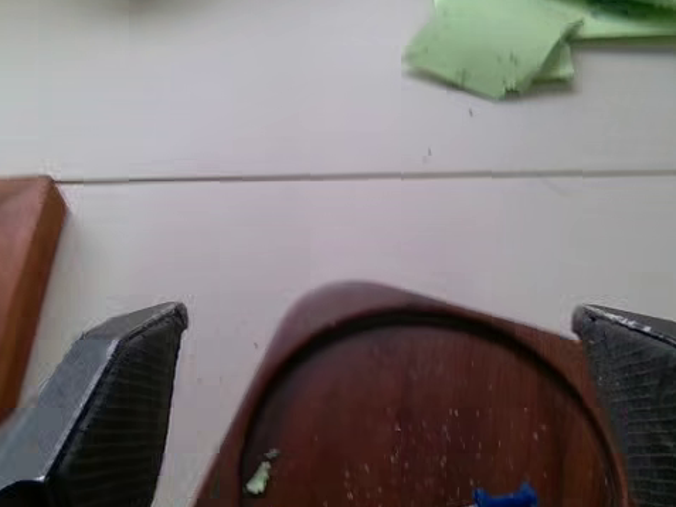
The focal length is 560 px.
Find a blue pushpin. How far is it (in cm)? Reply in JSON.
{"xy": [523, 500], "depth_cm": 12.9}
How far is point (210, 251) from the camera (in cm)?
16.7
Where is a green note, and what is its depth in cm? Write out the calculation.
Pixel: (488, 46)
Endpoints: (428, 22), (556, 64)
Size in pixels = √((556 − 428)² + (64 − 22)²) = 135 px
True size ≈ 5.4 cm
Depth = focal length × true size / size in pixels = 560 × 5.4 / 135 = 22.4 cm
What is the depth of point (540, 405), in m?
0.14
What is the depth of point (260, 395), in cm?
13.8
